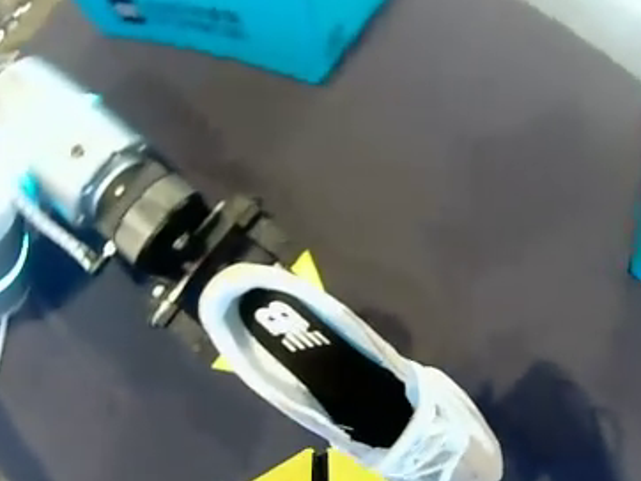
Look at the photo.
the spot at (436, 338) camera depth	32.3 centimeters
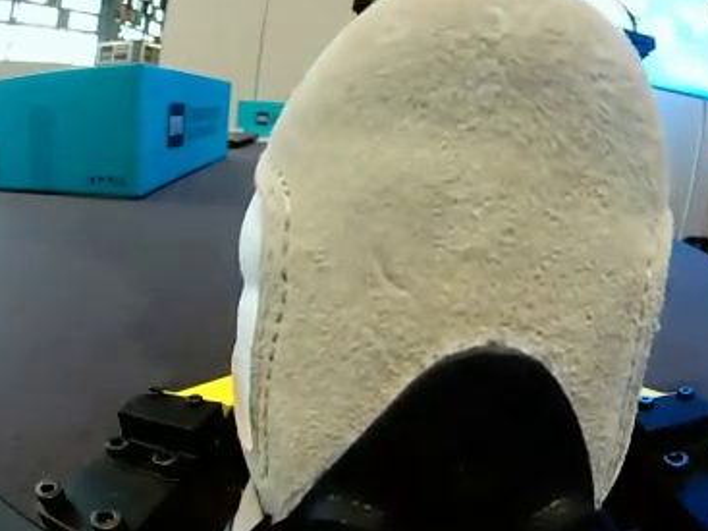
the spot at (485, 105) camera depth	4.7 centimeters
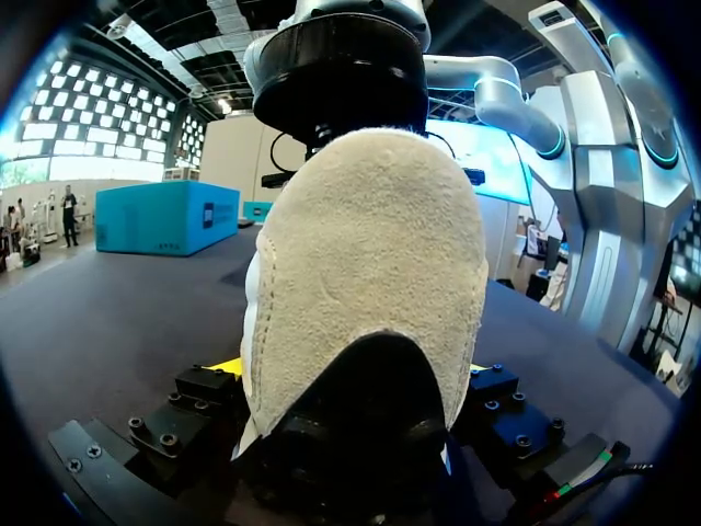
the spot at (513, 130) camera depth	37.4 centimeters
